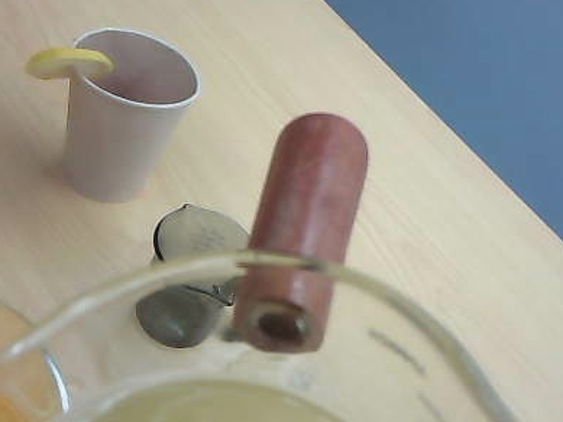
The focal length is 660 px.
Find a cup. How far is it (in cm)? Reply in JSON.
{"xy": [125, 113], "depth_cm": 37.4}
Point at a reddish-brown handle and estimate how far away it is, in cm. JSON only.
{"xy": [308, 204], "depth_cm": 10.5}
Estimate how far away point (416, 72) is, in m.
1.892
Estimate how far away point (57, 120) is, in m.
0.467
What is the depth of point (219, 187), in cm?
49.2
